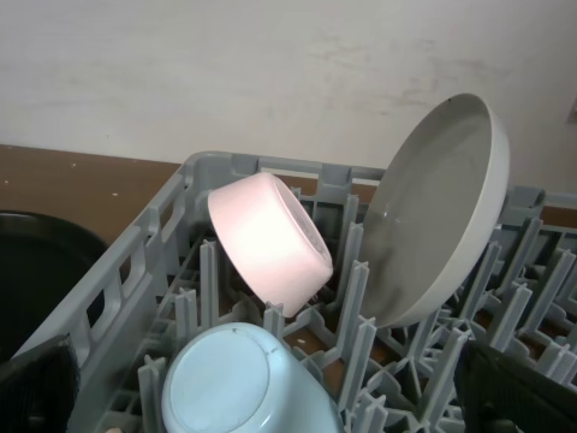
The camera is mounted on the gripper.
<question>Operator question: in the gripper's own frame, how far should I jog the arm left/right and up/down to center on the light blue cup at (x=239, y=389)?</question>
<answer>0.9 cm to the left and 5.8 cm down</answer>
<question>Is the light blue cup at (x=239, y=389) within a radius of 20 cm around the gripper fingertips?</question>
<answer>yes</answer>
